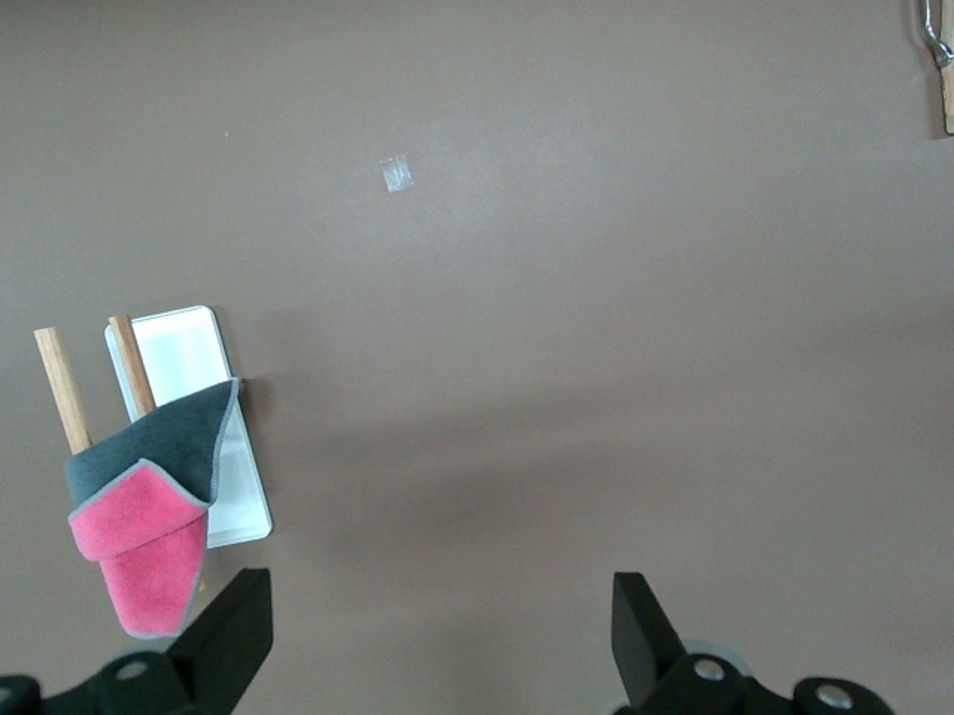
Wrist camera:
[request] Should someone behind the camera, looking the same way, grab the cloth at column 143, row 487 with their right or left hand if they want to reach across their body?
[reply] right
[request] If you cut the picture in two and binned the half without the cloth at column 143, row 487, which half, left or right, did you bin?
[reply] right
